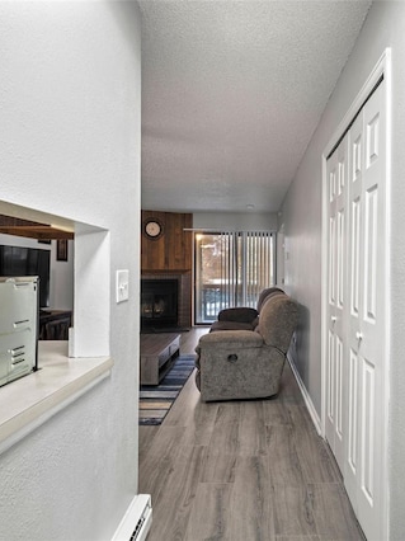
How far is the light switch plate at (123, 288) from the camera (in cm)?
150.4
